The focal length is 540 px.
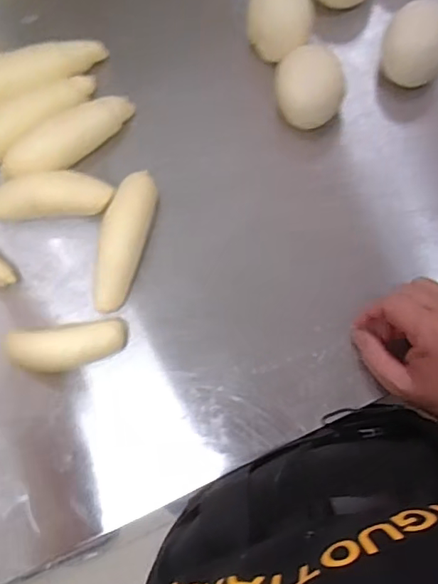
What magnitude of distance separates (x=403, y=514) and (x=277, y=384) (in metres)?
0.221

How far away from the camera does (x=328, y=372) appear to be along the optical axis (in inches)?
17.52

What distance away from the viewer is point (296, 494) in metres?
0.319

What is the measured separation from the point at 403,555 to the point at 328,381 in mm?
244

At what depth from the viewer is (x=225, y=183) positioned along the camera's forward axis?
53.4cm

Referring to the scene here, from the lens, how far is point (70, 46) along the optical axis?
517mm

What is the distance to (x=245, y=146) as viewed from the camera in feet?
1.750

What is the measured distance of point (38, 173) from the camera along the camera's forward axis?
489 mm

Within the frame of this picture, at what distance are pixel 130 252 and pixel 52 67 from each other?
0.165m

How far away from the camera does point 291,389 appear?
440 millimetres

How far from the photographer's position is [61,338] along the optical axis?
431 mm

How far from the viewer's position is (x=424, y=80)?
1.609ft

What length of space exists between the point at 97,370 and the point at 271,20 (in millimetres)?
329

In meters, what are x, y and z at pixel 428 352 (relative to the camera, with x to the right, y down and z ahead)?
(0.152, 0.049, 0.386)

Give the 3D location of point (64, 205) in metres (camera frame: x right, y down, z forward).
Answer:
(-0.127, -0.061, 0.484)

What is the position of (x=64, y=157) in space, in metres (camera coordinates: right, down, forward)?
(-0.126, -0.100, 0.492)
